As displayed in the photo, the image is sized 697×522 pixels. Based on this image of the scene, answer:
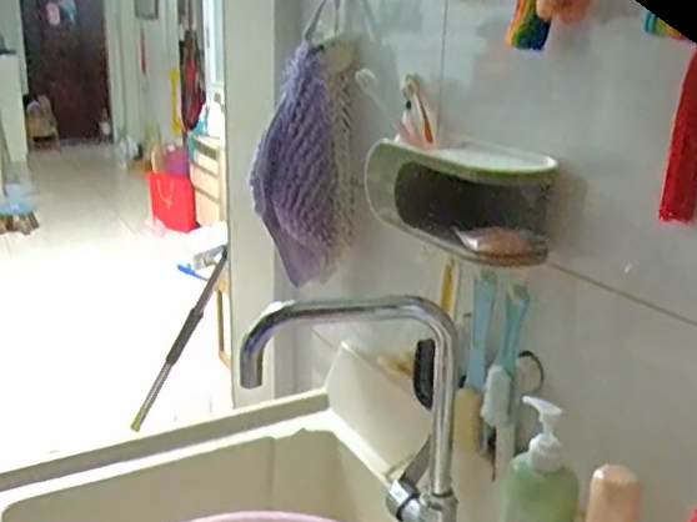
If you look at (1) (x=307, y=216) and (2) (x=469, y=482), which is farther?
(1) (x=307, y=216)

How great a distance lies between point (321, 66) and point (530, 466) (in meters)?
0.62

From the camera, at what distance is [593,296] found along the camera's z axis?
2.559ft

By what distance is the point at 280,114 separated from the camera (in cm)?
103.4

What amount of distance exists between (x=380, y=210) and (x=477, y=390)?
9.20 inches

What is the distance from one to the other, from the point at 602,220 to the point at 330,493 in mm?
574

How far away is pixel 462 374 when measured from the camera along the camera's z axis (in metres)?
0.84

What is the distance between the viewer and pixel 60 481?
0.95 metres

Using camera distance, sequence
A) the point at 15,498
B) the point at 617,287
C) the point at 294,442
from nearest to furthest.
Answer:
the point at 617,287
the point at 15,498
the point at 294,442

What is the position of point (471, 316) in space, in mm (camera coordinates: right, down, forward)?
(140, 63, 831)

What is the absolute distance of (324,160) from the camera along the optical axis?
106.7 centimetres

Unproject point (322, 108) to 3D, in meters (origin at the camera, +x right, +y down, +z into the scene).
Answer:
(-0.037, -0.220, 1.049)

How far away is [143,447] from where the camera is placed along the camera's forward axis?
3.385 feet

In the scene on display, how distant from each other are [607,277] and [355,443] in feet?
1.74

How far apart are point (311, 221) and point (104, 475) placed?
44.9 cm

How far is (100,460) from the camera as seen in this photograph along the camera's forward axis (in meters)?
0.99

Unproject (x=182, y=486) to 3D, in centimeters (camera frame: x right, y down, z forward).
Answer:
(-23.0, 31.4, 101.8)

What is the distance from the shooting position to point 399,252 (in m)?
1.21

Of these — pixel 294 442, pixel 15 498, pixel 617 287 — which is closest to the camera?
pixel 617 287

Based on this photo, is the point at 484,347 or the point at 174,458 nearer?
the point at 484,347

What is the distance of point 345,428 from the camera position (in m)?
1.14

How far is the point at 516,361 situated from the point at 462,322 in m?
0.11

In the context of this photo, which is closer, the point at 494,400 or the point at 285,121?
the point at 494,400
